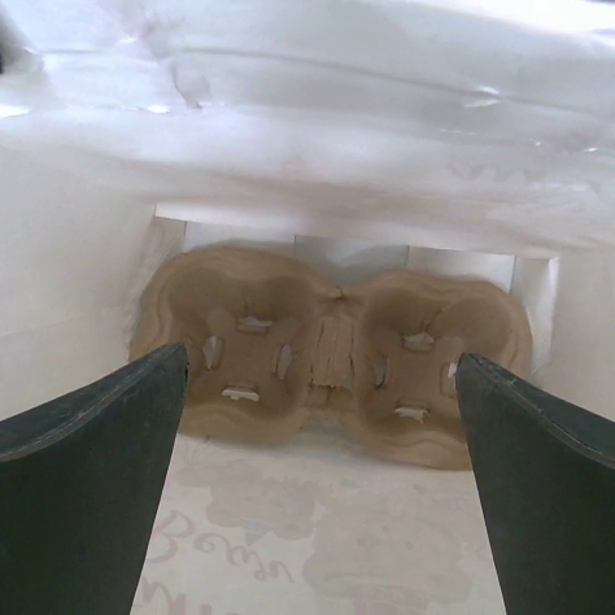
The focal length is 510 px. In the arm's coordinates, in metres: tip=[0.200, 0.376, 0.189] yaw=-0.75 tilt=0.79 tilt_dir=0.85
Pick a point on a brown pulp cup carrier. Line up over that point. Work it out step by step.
Brown pulp cup carrier: pixel (291, 348)
Spot straight below the gripper: (330, 319)
Gap right in the picture ≈ -0.020 m
Gap up in the picture ≈ -0.016 m
Picture right, in the arm's axes = (cos(yaw), sin(yaw)) = (cos(-0.75), sin(-0.75)) = (0.732, -0.682)
Picture up, in the arm's axes = (-sin(yaw), cos(yaw)) = (0.682, 0.732)
Move = gap right × picture right + gap up × picture up = -0.020 × (0.732, -0.682) + (-0.016) × (0.682, 0.732) = (-0.026, 0.002) m
Target = tip + move = (0.200, 0.376) + (-0.026, 0.002) = (0.174, 0.378) m
Length of the move = √((-0.026)² + 0.002²) = 0.026 m
Lined up already (within 0.02 m)? 0.026 ≥ 0.02, so no
